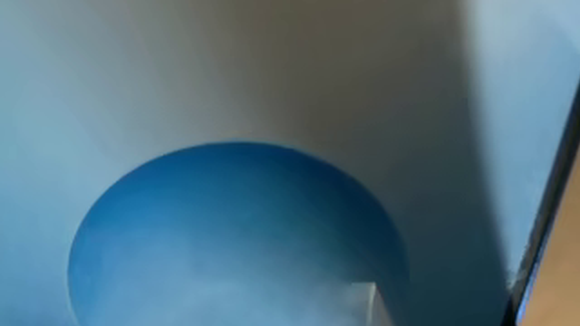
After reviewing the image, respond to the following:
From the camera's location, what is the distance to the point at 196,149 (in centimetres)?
6.9

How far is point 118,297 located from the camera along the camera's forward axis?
7.7cm

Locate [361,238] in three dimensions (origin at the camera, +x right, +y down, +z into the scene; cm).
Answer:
(0.9, 1.0, 7.6)

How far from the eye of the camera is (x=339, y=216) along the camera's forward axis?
0.074 metres

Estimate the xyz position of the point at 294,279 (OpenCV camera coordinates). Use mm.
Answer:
(0, 16, 78)

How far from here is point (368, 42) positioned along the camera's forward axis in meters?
0.065

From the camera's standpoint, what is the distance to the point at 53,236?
72mm

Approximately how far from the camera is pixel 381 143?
0.070 metres

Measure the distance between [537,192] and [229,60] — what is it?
4.0 cm

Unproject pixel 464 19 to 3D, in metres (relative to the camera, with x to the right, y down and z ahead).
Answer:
(0.018, -0.015, 0.064)

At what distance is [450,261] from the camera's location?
3.03 inches

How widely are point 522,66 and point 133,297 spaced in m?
0.055

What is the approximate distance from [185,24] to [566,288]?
938 mm

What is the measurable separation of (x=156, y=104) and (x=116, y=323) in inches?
1.27

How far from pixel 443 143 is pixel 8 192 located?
53 mm

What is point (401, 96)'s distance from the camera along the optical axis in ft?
0.223

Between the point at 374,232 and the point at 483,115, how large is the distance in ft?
0.063

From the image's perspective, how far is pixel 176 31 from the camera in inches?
2.51
